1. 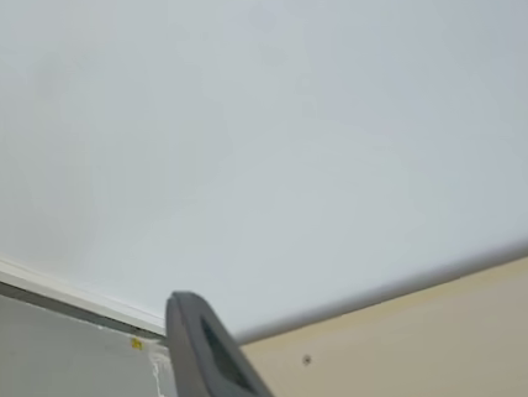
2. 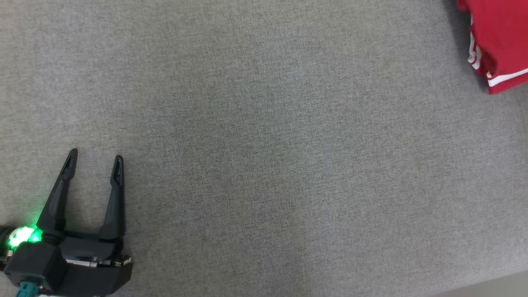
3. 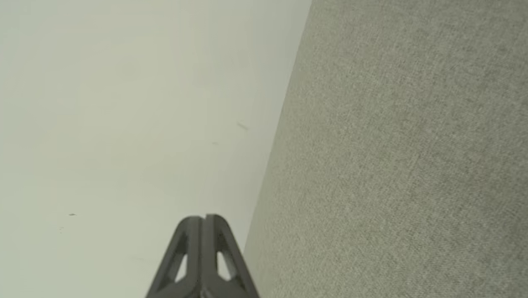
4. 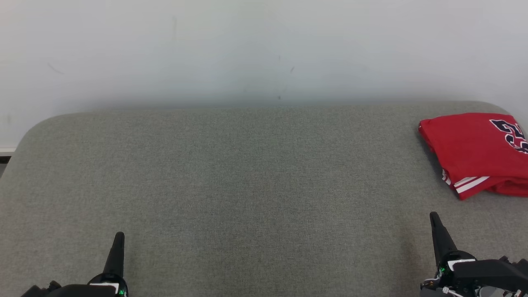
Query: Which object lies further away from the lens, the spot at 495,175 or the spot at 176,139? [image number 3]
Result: the spot at 176,139
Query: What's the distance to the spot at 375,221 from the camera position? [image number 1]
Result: 73.0 centimeters
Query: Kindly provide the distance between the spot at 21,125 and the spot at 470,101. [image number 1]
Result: 37.8 centimeters
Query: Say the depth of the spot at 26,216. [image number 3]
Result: 60.5 centimeters
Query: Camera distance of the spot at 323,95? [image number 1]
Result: 54.3 centimeters
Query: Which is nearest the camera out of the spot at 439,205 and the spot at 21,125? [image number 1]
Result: the spot at 21,125
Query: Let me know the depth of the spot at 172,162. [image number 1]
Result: 55.7 centimeters
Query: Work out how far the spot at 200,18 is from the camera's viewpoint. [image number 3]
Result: 56.3 centimeters
